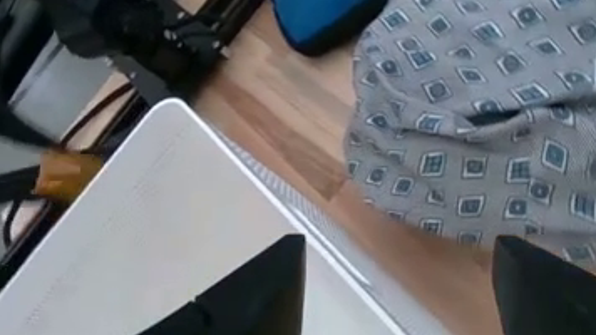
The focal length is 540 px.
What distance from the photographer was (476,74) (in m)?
0.372

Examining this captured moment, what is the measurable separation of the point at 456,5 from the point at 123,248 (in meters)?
0.307

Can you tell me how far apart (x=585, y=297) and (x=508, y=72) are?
1.041ft

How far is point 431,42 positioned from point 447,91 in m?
0.053

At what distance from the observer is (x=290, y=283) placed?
8.7cm

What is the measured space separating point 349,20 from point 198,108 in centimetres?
23.8

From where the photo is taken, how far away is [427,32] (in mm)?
414

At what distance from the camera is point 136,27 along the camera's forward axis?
2.179 ft

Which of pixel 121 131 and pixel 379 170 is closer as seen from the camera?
pixel 379 170

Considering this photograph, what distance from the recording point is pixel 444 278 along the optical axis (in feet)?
1.454

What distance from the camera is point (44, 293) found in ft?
1.329

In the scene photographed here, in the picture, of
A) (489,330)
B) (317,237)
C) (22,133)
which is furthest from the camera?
(22,133)

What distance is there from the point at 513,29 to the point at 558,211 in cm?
12.9

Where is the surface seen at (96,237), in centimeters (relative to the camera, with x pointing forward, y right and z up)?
(40.2, -14.2, -4.9)

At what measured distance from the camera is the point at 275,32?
0.686 m

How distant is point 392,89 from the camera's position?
0.384 metres

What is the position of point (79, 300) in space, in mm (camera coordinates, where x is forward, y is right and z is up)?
(421, -161, -99)

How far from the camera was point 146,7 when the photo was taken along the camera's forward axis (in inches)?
26.86

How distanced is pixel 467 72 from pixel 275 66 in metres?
0.328

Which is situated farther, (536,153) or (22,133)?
(22,133)

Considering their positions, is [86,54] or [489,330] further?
[86,54]

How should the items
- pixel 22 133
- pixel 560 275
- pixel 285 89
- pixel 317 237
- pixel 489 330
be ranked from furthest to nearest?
pixel 285 89
pixel 22 133
pixel 489 330
pixel 317 237
pixel 560 275

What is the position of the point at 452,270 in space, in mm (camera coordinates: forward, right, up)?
(442, 129, -85)
